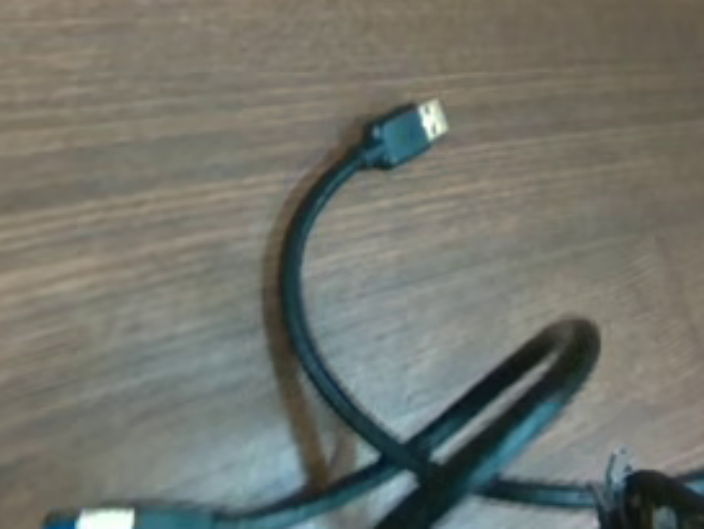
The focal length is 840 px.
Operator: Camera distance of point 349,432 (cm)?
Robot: 21.1 centimetres
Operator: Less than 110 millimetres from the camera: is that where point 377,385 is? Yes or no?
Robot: no
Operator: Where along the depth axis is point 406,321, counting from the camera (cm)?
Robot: 23.4 centimetres
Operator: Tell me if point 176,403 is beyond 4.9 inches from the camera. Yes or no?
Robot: yes
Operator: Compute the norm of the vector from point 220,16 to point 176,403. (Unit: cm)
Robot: 11.0 centimetres
